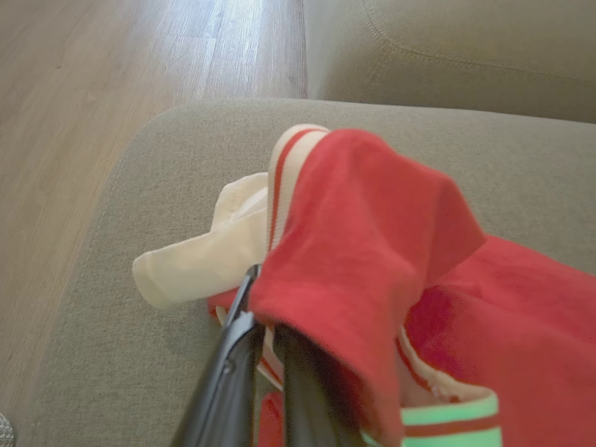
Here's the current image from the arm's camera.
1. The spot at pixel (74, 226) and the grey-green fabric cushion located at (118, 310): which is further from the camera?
The spot at pixel (74, 226)
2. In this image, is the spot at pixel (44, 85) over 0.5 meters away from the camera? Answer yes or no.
Yes
